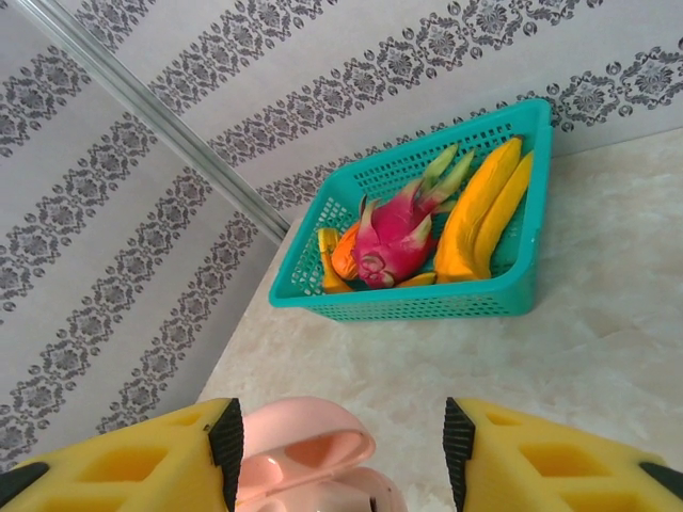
The off-center distance of the pink dragon fruit from the gripper centerline is 66 millimeters right.
The axial distance from the jaws to the pink dragon fruit is 403 millimeters.
